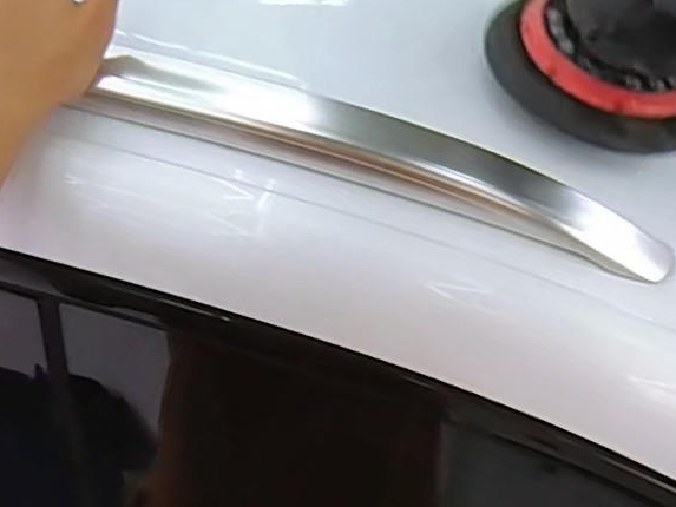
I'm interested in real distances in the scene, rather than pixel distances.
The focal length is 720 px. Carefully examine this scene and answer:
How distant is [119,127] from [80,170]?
0.045 m

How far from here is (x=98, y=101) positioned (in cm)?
45.1

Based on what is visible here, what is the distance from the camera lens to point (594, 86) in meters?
0.486

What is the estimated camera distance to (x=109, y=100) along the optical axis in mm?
459

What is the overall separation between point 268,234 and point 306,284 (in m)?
0.046

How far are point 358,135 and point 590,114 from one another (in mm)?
574

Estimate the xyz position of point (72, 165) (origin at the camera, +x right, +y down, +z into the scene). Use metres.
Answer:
(-0.167, -0.055, 0.423)

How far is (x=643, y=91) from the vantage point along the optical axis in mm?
491

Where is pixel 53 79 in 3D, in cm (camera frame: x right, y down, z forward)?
(-16.6, -10.2, 39.1)

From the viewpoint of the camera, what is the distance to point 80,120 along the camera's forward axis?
1.419 feet

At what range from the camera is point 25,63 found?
37.3 cm

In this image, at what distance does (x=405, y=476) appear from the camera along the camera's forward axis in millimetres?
846

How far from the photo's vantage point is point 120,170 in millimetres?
448

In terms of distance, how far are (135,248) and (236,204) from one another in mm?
83

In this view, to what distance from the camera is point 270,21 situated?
9.309ft

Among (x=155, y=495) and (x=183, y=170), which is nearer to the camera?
(x=183, y=170)

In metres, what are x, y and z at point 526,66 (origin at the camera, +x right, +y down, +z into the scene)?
(0.115, -0.122, 0.507)

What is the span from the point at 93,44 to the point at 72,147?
6.4 cm

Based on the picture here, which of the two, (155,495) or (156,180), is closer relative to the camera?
(156,180)

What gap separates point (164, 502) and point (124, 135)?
1.828 feet
